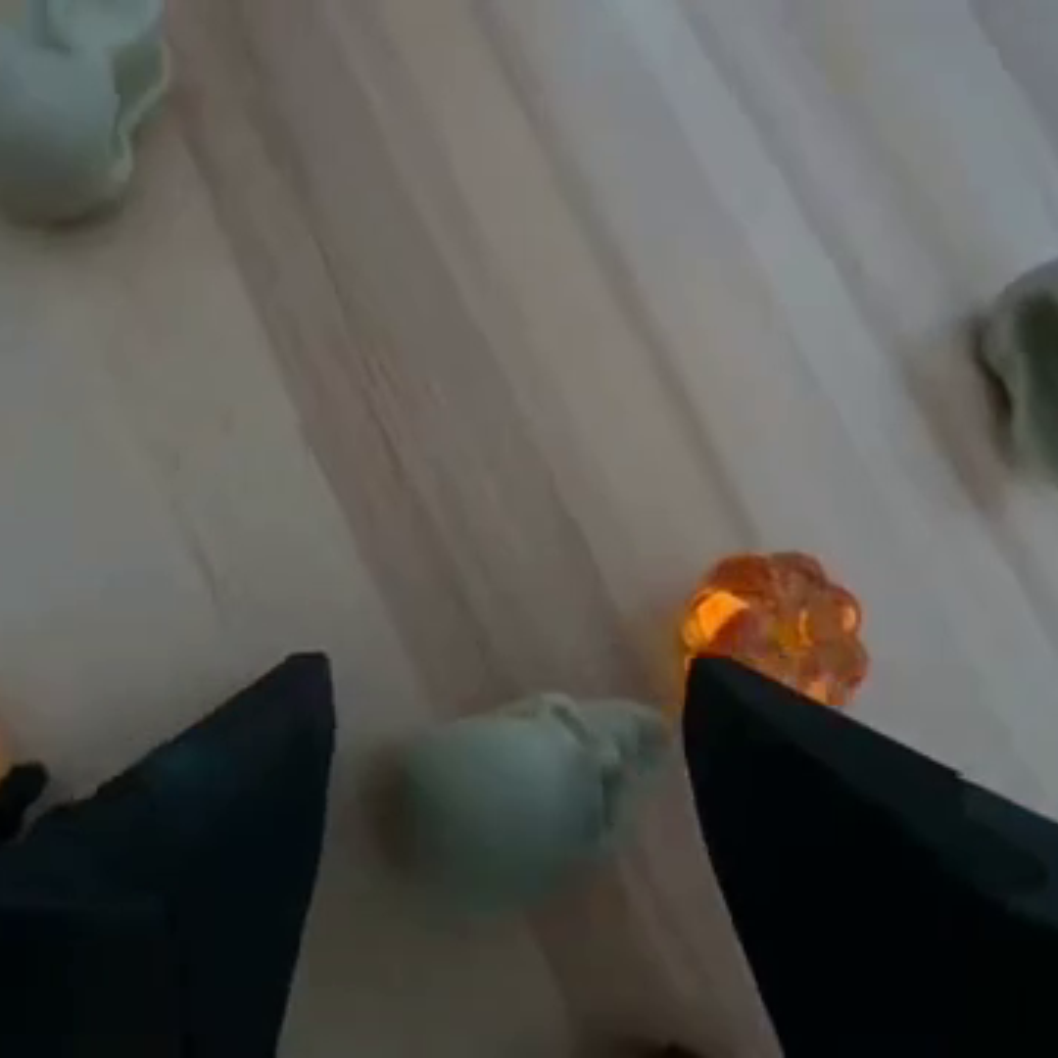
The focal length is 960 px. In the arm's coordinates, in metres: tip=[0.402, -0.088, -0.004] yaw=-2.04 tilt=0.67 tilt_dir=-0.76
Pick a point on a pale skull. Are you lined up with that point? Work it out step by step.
Pale skull: pixel (527, 792)
Where the gripper would land if lowered vertically: (505, 697)
Error right in the image ~ -0.002 m
Error up in the image ~ -0.011 m
Image right, in the arm's axes = (cos(yaw), sin(yaw)) = (cos(-2.04), sin(-2.04)) = (-0.452, -0.892)
Image up, in the arm's axes = (-sin(yaw), cos(yaw)) = (0.892, -0.452)
Move = error right * image right + error up * image up = -0.002 * (-0.452, -0.892) + (-0.011) * (0.892, -0.452) = (-0.009, 0.007) m
Target = tip + move = (0.402, -0.088) + (-0.009, 0.007) = (0.393, -0.081) m
Distance to move = sqrt((-0.009)**2 + 0.007**2) = 0.011 m
Lined up (within 0.02 m)? 0.011 < 0.02, so yes
